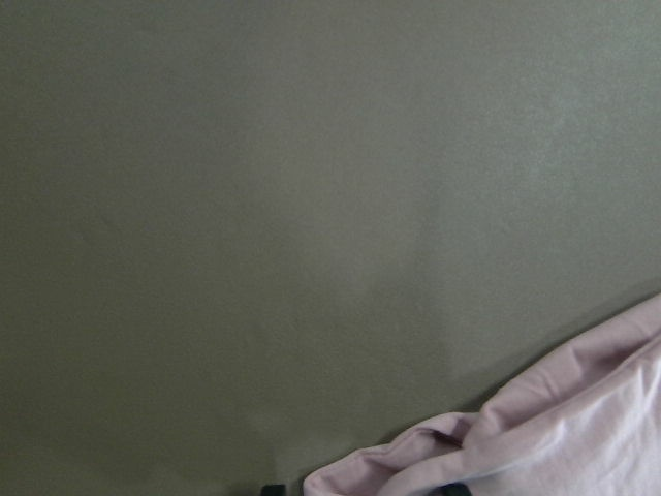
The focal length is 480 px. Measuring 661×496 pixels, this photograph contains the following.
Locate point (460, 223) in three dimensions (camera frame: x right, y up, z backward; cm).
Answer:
(4.7, 1.0, -17.4)

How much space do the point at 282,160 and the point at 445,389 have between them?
9.8 cm

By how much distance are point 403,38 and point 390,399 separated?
0.424 feet

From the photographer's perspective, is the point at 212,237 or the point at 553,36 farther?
the point at 553,36

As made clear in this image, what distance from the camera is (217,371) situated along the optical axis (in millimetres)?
160

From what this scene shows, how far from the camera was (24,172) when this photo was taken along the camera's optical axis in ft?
0.511

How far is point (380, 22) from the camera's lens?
17.4 cm

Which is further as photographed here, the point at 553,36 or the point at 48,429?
the point at 553,36

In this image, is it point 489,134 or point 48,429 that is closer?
point 48,429

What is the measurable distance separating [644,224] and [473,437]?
0.106 metres

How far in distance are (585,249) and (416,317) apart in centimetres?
7.0

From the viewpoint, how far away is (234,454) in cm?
15.9

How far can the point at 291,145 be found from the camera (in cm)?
16.7

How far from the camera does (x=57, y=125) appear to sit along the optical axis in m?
0.158

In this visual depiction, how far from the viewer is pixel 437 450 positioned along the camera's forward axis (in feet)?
0.529

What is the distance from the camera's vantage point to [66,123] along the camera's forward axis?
158 millimetres

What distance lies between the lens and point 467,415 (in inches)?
6.46

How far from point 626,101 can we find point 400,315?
0.400ft

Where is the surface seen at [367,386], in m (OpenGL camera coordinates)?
(0.012, -0.047, -0.166)

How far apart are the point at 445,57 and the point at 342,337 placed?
108 millimetres

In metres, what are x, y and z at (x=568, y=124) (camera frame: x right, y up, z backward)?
(0.090, 0.048, -0.181)
